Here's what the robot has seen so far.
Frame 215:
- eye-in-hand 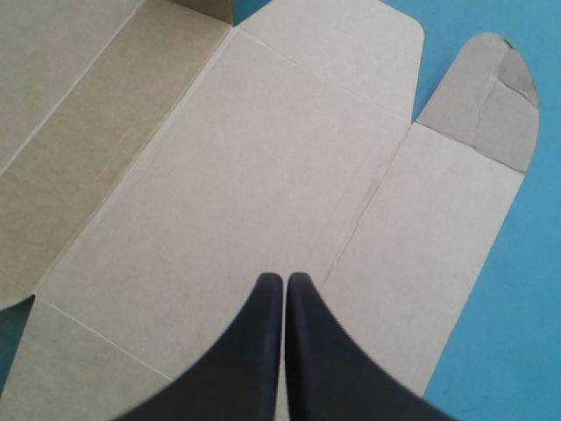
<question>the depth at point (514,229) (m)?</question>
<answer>0.343 metres</answer>
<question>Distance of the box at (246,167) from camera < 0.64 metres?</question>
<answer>Yes</answer>
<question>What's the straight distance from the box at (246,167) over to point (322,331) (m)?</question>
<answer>0.278 metres</answer>
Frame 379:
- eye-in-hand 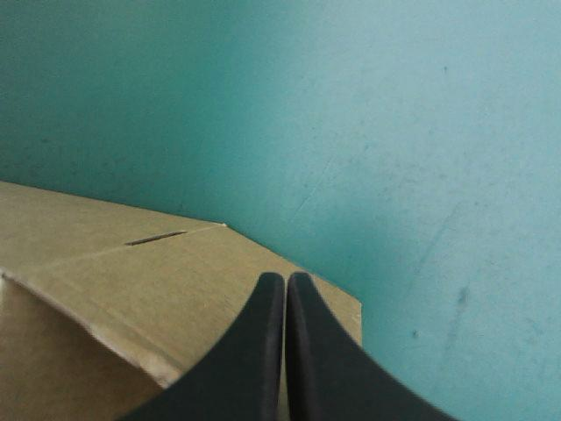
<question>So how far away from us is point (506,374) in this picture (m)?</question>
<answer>0.262 metres</answer>
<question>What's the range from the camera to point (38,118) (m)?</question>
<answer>0.331 metres</answer>
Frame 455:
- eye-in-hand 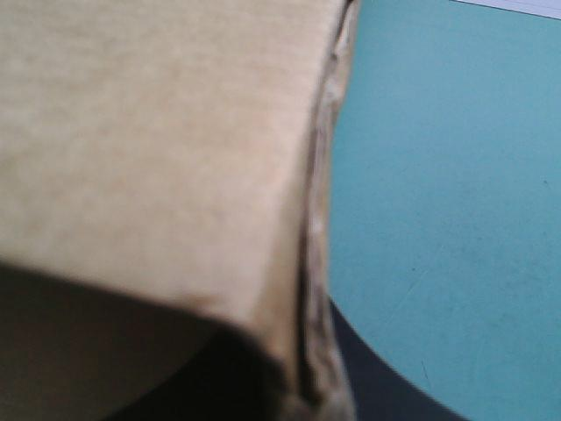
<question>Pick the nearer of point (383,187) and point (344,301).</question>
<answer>Point (344,301)</answer>
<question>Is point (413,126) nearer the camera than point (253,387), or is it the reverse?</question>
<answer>Point (253,387)</answer>
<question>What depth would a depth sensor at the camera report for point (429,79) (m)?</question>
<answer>0.355 metres</answer>
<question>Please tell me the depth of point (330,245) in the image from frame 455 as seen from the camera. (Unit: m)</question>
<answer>0.258 metres</answer>
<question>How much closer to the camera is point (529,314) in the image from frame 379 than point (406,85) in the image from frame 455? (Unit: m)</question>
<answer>0.087 metres</answer>
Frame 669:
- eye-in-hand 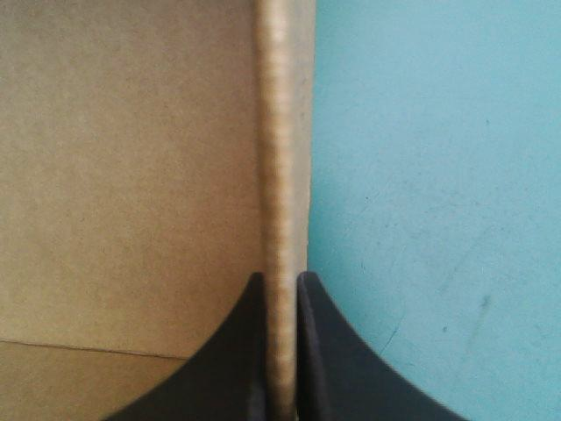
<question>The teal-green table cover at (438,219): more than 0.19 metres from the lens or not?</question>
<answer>Yes</answer>
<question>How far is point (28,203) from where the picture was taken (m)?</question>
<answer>0.189 metres</answer>
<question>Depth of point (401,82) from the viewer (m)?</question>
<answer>0.374 metres</answer>
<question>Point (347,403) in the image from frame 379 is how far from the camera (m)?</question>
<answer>0.064 metres</answer>
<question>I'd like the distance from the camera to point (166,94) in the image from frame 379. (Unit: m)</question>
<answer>0.313 metres</answer>
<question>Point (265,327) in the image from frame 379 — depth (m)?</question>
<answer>0.088 metres</answer>
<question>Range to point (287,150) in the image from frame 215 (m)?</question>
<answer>0.364 metres</answer>
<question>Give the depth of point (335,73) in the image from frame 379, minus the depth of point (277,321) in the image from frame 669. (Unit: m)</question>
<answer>0.201 metres</answer>
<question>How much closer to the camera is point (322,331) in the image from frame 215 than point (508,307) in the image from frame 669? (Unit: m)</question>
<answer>0.243 metres</answer>
